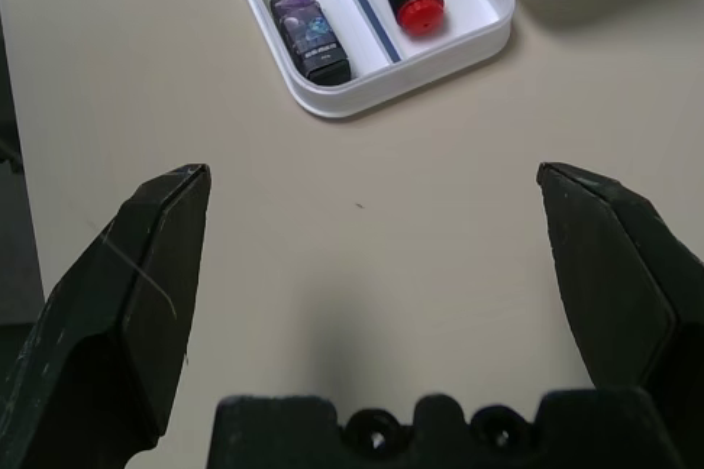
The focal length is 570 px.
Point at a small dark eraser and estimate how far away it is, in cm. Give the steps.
Pixel: (317, 54)
Endpoints: (287, 49), (331, 27)
Size in pixels = sqrt((331 - 287)^2 + (49 - 27)^2) = 49 px
Actual size: about 1.7 cm
Depth = focal length * actual size / size in pixels = 570 * 1.7 / 49 = 19.8 cm
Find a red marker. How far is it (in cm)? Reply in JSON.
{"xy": [417, 3], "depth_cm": 20.0}
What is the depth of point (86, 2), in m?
0.236
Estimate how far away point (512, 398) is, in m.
0.154
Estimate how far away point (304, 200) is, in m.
0.187
